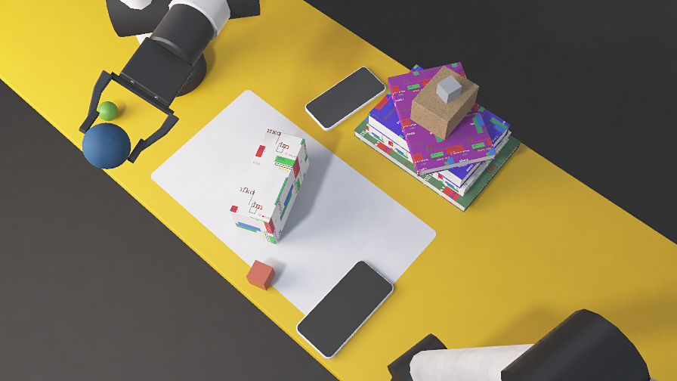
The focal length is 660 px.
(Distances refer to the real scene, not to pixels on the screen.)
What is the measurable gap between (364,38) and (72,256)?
120.6 cm

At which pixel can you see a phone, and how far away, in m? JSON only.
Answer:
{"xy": [345, 98], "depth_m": 1.224}

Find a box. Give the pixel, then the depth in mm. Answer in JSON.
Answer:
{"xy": [437, 109], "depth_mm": 1040}

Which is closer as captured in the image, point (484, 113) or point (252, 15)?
point (252, 15)

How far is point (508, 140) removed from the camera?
45.51 inches

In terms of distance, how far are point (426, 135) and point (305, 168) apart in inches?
8.72

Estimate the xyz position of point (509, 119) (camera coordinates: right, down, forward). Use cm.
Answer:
(55.9, -23.1, 214.0)

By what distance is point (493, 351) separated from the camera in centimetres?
52.8

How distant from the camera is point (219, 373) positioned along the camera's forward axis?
181.1 cm

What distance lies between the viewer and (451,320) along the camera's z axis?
3.398 feet

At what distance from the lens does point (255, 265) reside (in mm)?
1056

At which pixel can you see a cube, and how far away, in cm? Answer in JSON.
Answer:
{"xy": [449, 89], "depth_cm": 102.4}

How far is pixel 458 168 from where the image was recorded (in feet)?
3.520

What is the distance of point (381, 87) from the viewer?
1232mm

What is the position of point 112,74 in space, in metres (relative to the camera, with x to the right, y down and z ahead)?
(-0.282, -0.145, 0.820)

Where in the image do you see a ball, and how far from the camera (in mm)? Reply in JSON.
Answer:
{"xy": [106, 146], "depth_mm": 774}

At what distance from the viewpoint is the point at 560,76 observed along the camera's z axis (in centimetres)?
220.7

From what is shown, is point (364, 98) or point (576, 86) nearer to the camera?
point (364, 98)

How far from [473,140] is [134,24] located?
1.939ft

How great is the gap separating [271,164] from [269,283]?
19.4 cm

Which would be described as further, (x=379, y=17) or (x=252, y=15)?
(x=379, y=17)
